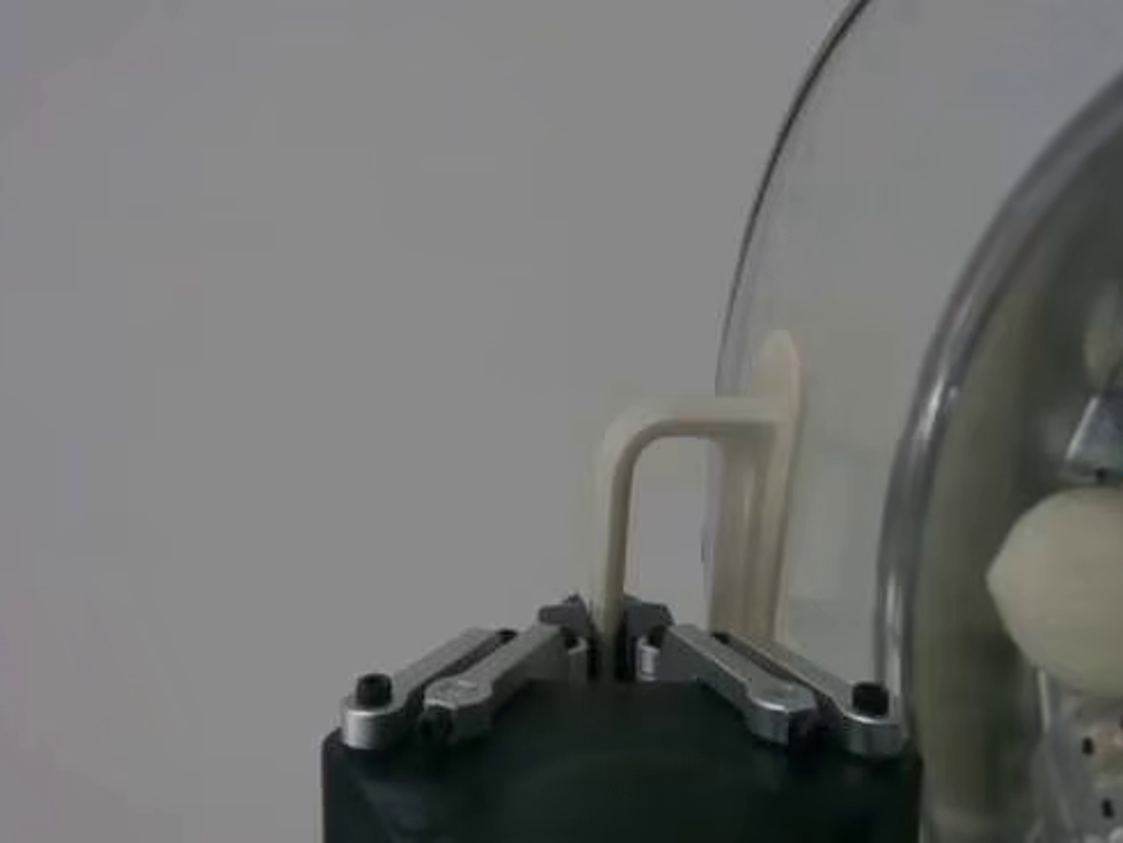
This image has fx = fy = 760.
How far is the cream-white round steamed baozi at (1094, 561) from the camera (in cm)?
27.7
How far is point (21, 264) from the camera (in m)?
0.509
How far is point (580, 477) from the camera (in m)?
0.526
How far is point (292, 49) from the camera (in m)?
0.494
